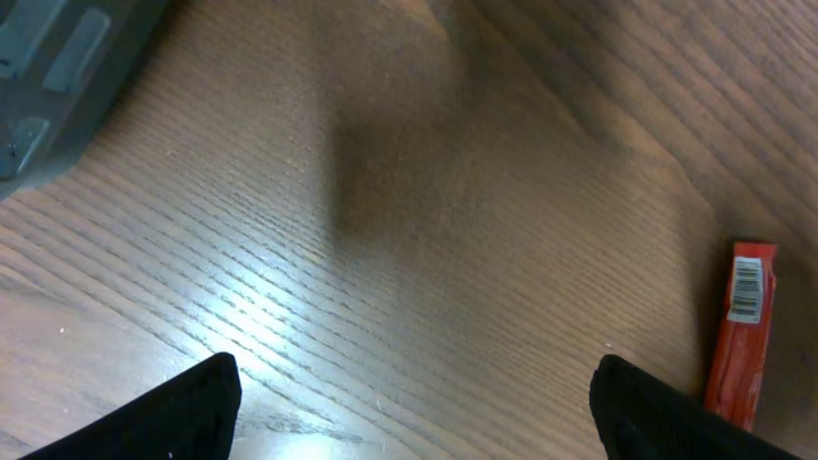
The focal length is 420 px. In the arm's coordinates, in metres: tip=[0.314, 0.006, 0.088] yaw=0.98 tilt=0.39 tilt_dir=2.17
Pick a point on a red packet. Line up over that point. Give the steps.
Red packet: pixel (734, 385)
Where the gripper would land: (377, 281)
Gap right in the image: about 0.184 m
Gap up in the image: about -0.056 m
Image right, in the arm's axes = (cos(yaw), sin(yaw)) = (cos(0.98), sin(0.98)) = (0.557, 0.830)
Image up, in the arm's axes = (-sin(yaw), cos(yaw)) = (-0.830, 0.557)
Move = gap right * image right + gap up * image up = 0.184 * (0.557, 0.830) + (-0.056) * (-0.830, 0.557) = (0.149, 0.122) m
New position = tip + move = (0.314, 0.006) + (0.149, 0.122) = (0.463, 0.128) m
Length of the move = sqrt(0.149^2 + 0.122^2) = 0.193 m
Lined up already (within 0.02 m)? 0.193 >= 0.02, so no
